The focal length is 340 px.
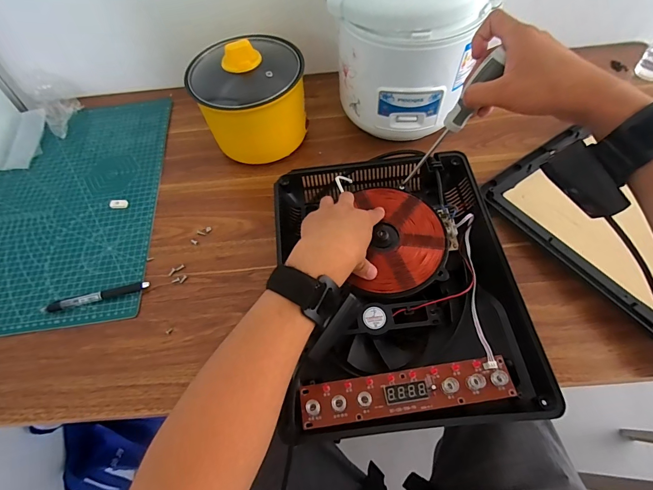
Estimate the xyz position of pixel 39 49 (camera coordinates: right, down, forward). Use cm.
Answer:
(-53.4, -36.3, 64.0)

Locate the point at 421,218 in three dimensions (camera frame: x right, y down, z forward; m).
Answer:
(0.123, -0.034, 0.446)

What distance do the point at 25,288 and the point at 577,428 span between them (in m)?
1.399

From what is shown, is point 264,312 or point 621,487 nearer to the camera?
point 264,312

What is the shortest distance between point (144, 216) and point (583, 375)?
62.0cm

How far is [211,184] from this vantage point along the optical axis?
1.864 feet

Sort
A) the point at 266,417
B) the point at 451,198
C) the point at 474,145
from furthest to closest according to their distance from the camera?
1. the point at 474,145
2. the point at 451,198
3. the point at 266,417

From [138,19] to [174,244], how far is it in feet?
1.440

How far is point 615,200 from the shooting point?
0.292m

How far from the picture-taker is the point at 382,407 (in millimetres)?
336

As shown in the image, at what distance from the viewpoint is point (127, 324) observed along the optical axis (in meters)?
0.451

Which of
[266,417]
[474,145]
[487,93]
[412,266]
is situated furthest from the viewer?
[474,145]

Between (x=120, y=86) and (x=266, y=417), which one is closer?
(x=266, y=417)

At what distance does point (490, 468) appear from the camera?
473 millimetres

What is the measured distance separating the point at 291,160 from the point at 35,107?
1.696 ft

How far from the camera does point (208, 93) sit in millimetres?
560

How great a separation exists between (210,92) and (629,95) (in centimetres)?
53.1

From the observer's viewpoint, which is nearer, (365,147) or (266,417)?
(266,417)

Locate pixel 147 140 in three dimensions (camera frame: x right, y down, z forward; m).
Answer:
(-0.323, -0.189, 0.623)

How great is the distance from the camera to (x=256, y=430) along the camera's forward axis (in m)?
0.234

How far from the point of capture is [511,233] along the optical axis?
47.1 centimetres

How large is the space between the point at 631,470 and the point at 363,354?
107.0 centimetres

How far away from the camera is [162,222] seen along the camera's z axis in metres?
0.532
